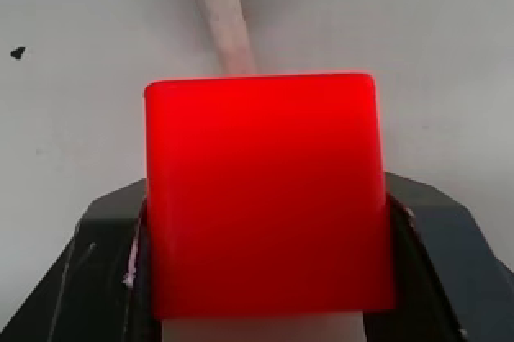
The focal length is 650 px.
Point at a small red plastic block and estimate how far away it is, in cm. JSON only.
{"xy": [267, 185], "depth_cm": 7.8}
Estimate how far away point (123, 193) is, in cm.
9.0
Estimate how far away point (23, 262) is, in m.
0.100
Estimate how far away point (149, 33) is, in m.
0.111
